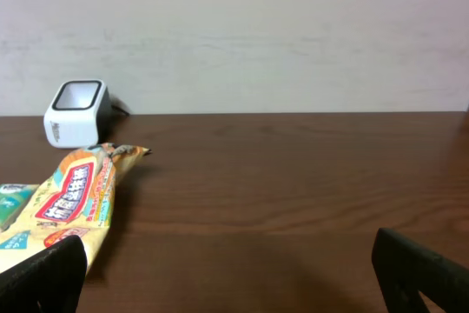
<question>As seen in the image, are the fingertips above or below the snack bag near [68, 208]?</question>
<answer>Below.</answer>
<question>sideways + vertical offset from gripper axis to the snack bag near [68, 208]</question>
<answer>17.1cm left and 10.9cm down.</answer>
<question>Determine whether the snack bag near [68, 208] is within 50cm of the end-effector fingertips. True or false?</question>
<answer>True.</answer>
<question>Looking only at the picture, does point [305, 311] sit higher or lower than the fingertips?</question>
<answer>Lower.</answer>
